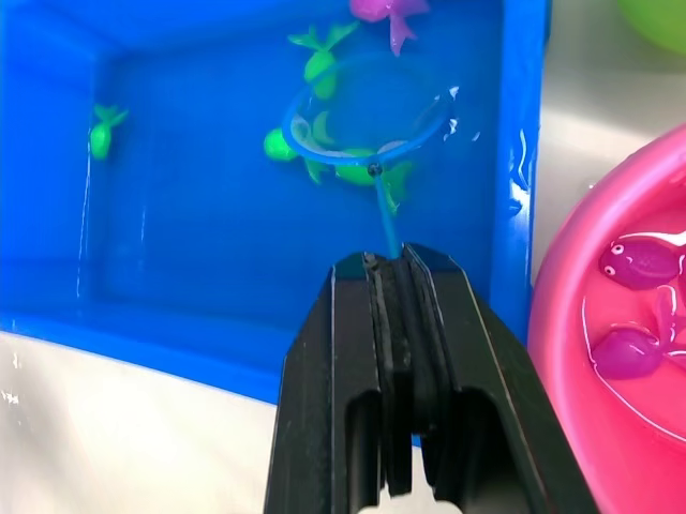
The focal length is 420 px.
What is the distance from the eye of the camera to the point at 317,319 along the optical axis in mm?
67

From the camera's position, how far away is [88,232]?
0.838 feet

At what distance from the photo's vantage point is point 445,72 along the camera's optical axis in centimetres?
16.8

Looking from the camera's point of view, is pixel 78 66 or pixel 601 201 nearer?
pixel 601 201

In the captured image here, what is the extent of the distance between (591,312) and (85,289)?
0.269 metres

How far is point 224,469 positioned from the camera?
0.237 m

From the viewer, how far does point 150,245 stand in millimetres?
239

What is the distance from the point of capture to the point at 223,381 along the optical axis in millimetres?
141

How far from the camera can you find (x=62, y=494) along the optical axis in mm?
305

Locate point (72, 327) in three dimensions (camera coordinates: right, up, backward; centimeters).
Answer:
(-12.0, -3.2, -18.3)

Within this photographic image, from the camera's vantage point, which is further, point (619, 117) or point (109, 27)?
point (109, 27)

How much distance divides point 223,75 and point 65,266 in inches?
5.77

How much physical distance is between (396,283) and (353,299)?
0.036 feet

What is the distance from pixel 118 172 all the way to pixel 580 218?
0.816ft

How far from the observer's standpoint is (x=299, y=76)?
0.195 m

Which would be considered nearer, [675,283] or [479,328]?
[479,328]

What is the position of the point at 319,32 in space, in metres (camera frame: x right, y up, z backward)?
(-0.011, 0.101, -0.190)
